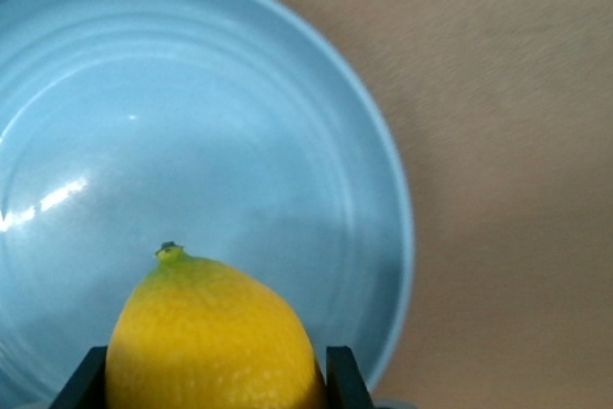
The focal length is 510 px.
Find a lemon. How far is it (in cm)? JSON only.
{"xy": [214, 375], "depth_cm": 11.9}
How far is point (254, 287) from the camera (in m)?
0.143
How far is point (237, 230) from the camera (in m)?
0.194
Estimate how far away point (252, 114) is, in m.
0.188
